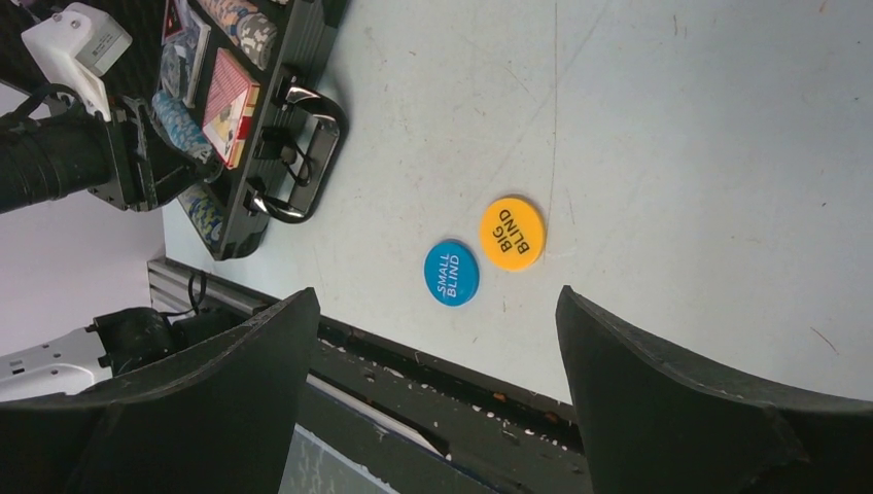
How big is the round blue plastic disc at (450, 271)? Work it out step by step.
Real size ≈ 4.8 cm
Endpoints: (437, 245), (465, 301)
Size in the image = sqrt((465 - 437)^2 + (301 - 245)^2) = 63 px
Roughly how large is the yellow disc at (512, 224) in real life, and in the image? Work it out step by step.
Real size ≈ 5.0 cm
Endpoints: (512, 198), (512, 271)
Size in the image = 271 - 198 = 73 px
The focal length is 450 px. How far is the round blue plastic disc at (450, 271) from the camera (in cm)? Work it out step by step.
Distance = focal length * real size / size in the image = 450 * 4.8 / 63 = 34.3 cm
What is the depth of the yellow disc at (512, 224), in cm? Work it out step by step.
Distance = focal length * real size / size in the image = 450 * 5.0 / 73 = 30.8 cm
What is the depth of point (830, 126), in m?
0.198
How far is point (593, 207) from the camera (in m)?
0.271
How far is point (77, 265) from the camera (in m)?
0.709
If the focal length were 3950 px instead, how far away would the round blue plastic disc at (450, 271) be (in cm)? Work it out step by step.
Distance = focal length * real size / size in the image = 3950 * 4.8 / 63 = 301.0 cm
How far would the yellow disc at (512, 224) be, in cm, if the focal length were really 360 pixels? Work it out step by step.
Distance = focal length * real size / size in the image = 360 * 5.0 / 73 = 24.7 cm
